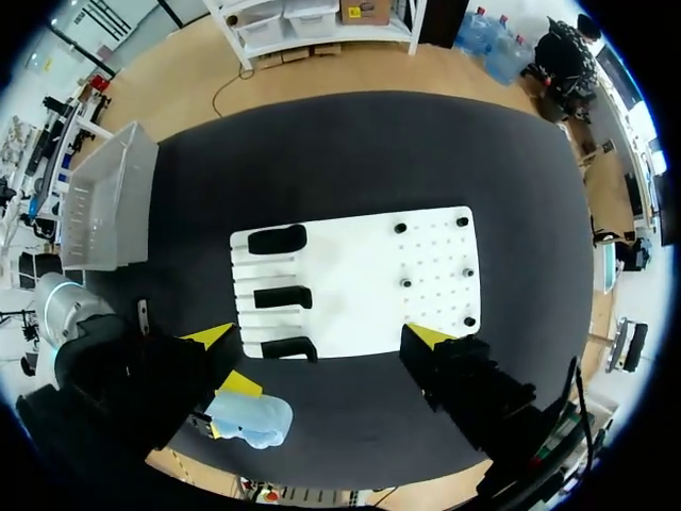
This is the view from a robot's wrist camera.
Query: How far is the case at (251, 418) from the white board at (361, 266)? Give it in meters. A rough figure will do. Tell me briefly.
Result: Around 0.19 metres.
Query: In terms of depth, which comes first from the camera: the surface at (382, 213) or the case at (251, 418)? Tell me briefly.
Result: The case at (251, 418) is closer to the camera.
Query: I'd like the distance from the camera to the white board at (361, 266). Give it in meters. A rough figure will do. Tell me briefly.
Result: 0.24 metres.
